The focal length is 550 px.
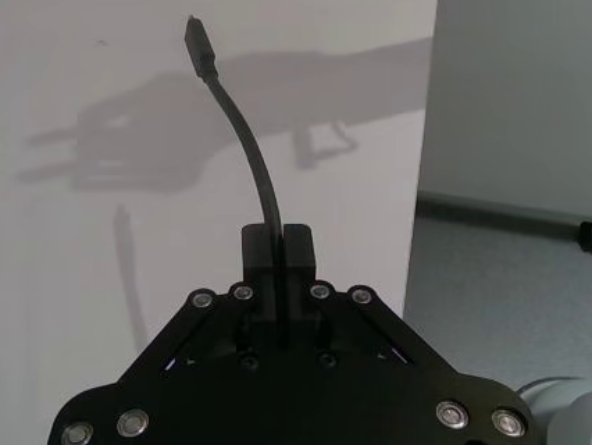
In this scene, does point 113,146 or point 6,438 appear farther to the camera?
point 113,146

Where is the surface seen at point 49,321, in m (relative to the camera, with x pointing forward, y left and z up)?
(0.279, 0.128, -0.052)

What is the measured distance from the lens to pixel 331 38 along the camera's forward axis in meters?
0.363

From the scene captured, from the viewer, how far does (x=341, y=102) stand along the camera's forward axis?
331 mm

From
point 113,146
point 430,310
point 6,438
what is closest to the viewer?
point 6,438

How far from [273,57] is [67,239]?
0.573 ft

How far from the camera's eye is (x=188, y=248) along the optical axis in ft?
0.974

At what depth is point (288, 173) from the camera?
306 millimetres

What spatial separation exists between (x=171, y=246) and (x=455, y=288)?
2.688 ft

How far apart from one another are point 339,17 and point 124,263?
8.70 inches

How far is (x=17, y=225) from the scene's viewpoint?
311 mm

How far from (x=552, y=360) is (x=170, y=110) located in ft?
2.775

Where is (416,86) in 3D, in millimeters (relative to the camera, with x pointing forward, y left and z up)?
(333, -73, 83)

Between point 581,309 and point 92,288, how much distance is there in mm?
965

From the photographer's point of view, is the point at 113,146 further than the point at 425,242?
No

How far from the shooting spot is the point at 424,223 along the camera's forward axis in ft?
3.669

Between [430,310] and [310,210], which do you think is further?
[430,310]

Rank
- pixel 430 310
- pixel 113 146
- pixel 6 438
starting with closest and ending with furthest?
pixel 6 438 → pixel 113 146 → pixel 430 310

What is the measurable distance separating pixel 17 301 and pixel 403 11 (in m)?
0.304

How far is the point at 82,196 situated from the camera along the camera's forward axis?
31.9cm

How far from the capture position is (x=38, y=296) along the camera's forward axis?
0.943 ft

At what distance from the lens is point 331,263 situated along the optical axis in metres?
0.274

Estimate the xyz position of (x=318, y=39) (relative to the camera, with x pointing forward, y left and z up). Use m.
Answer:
(0.363, -0.015, 0.123)
